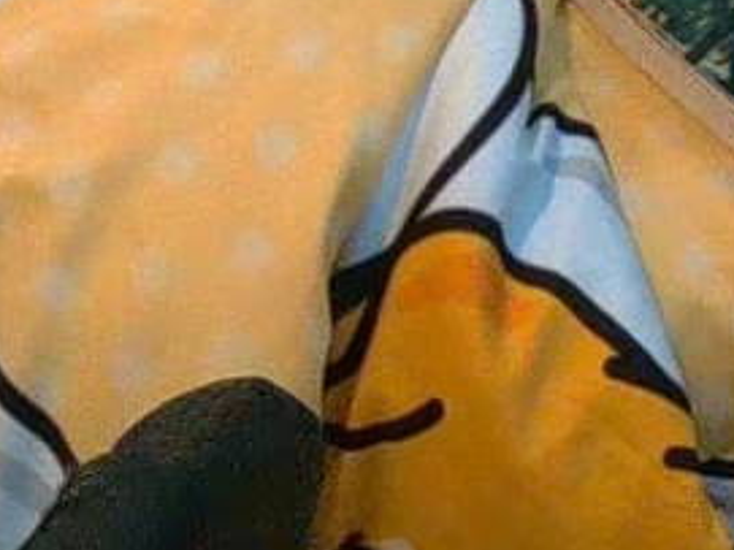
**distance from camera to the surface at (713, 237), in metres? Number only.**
0.306

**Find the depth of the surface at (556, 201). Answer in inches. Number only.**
11.4

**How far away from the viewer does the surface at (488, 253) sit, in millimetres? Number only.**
279

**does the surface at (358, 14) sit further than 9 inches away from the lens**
Yes

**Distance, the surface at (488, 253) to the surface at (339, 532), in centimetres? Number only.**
8.7

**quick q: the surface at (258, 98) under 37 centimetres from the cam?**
Yes

